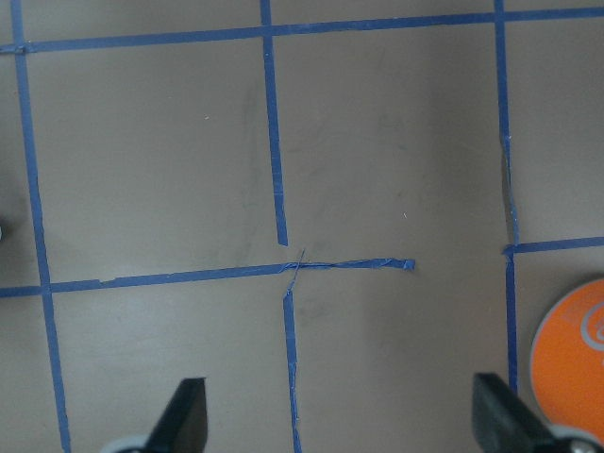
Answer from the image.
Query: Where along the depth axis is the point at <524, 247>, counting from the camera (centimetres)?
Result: Somewhere near 46.5 centimetres.
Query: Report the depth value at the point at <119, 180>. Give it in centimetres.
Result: Estimated at 44.1 centimetres.
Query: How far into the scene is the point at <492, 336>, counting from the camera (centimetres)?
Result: I'd say 47.1 centimetres.
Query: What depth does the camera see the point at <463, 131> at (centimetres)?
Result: I'd estimate 45.2 centimetres.
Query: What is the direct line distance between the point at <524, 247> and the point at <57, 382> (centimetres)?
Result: About 51.1 centimetres apart.
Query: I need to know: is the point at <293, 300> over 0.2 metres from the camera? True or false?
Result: True.
